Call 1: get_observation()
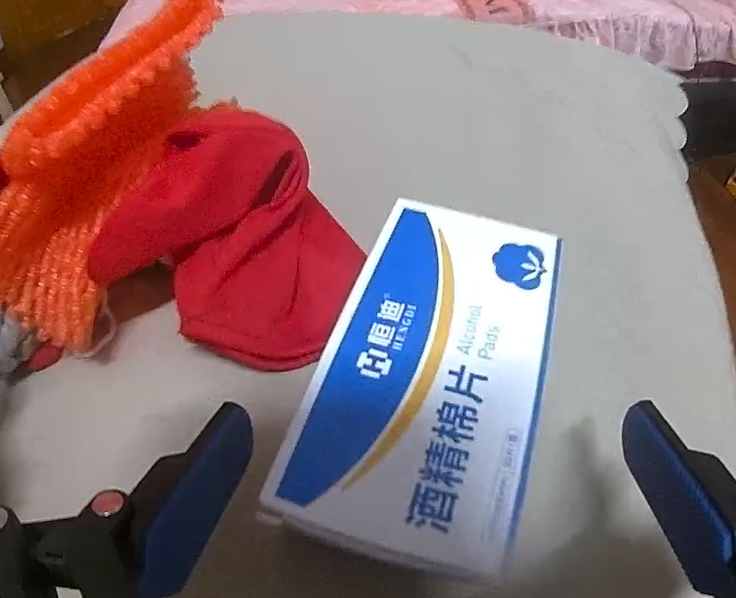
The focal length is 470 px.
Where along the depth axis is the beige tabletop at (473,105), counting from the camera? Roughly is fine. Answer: 25 cm.
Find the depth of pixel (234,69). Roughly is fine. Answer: 30 cm.
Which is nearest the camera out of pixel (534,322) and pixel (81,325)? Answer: Pixel (534,322).
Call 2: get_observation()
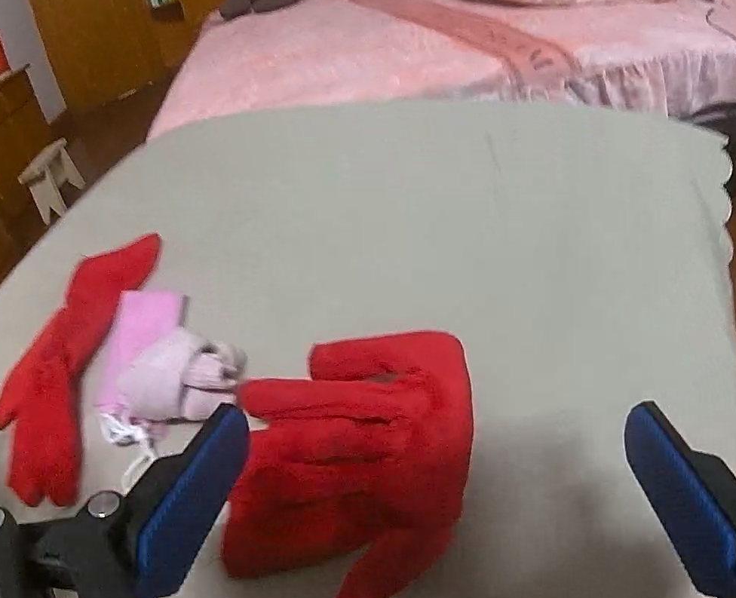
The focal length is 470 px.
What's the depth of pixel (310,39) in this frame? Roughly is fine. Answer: 91 cm.
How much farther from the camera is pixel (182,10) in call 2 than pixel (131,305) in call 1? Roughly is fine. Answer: 238 cm.
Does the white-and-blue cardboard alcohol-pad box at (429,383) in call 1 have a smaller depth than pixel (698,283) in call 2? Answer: Yes.
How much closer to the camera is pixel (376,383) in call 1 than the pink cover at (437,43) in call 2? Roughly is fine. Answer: 62 cm.
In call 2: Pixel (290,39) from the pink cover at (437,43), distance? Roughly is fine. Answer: 42 cm.
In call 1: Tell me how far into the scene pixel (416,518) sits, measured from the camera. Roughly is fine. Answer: 9 cm.
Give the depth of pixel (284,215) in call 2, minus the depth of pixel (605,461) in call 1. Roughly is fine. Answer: 18 cm.
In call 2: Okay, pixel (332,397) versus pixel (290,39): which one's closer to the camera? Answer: Pixel (332,397).
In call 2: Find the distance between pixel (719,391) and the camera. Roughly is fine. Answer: 15 cm.
